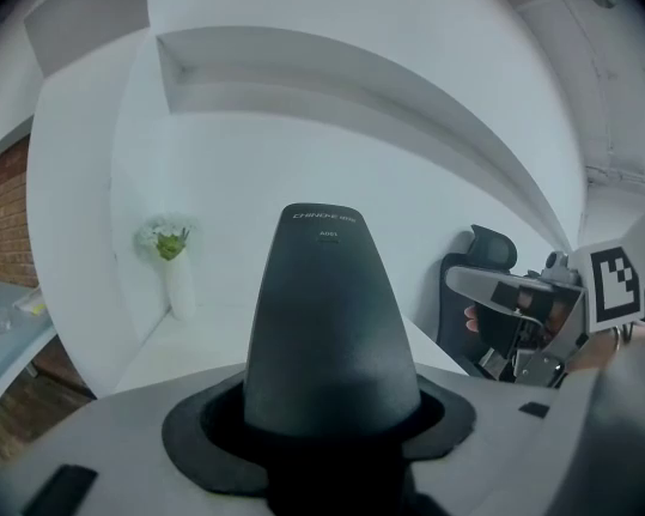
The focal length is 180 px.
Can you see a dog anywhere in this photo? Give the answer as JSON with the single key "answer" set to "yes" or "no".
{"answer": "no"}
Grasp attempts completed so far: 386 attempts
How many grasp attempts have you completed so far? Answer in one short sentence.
I have completed 386 grasp attempts so far.
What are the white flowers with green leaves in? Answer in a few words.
A white vase
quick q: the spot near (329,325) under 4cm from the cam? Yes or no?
No.
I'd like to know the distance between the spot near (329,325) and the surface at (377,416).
4.4cm.
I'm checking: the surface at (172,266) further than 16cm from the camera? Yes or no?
Yes.
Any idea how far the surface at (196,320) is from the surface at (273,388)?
50.4cm.
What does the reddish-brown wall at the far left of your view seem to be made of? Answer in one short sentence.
It seems to be made of brick.
